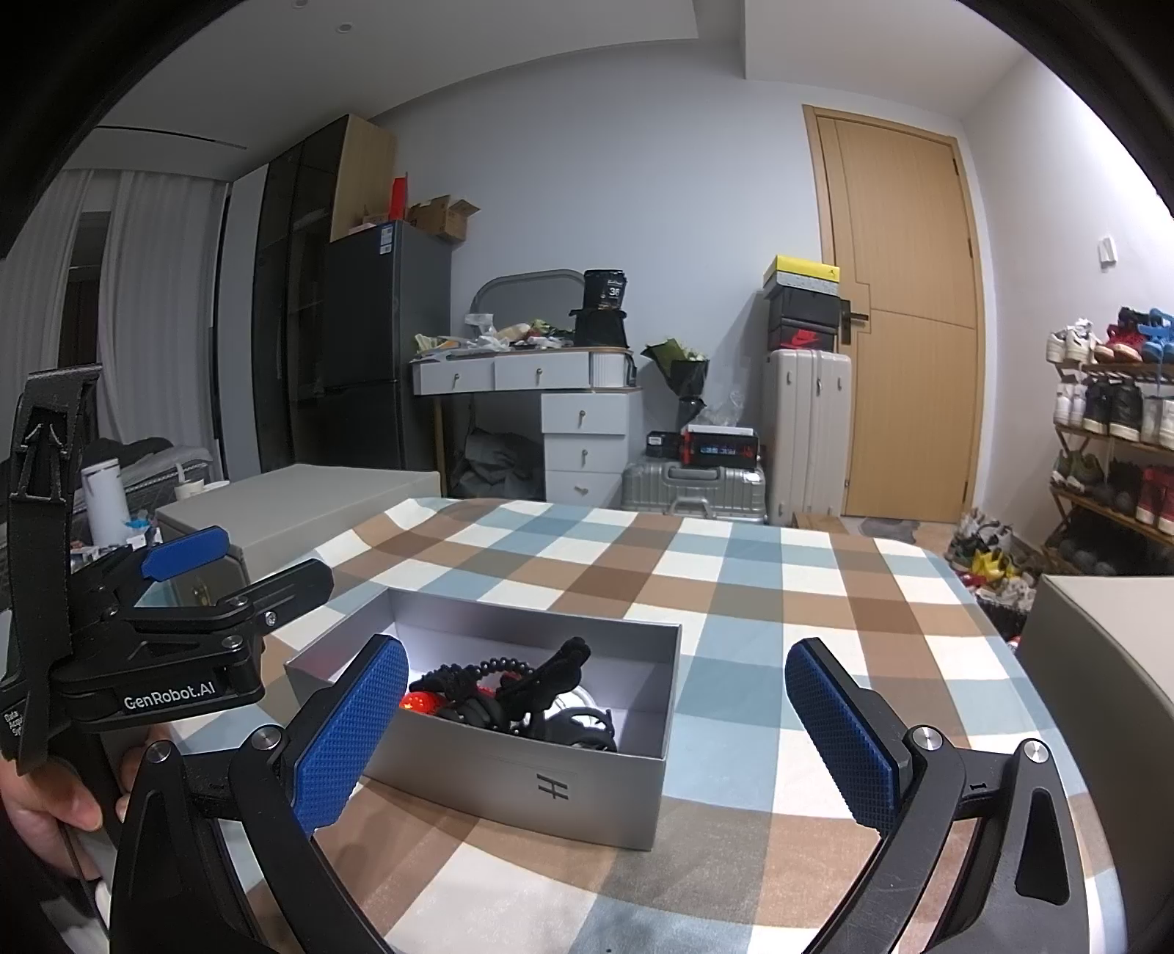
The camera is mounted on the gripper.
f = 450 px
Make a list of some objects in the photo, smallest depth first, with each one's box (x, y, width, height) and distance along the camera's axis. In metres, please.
gray open box: [285, 589, 395, 261]; 0.238 m
white suitcase: [762, 349, 90, 176]; 1.439 m
silver suitcase: [621, 459, 145, 64]; 1.448 m
wooden door: [805, 107, 179, 415]; 1.499 m
white drawer cabinet: [493, 349, 97, 41]; 1.655 m
black refrigerator: [313, 222, 139, 248]; 1.688 m
white drawer cabinet: [412, 357, 83, 38]; 1.746 m
white drawer cabinet: [546, 470, 75, 37]; 1.777 m
cardboard box: [407, 195, 72, 46]; 1.864 m

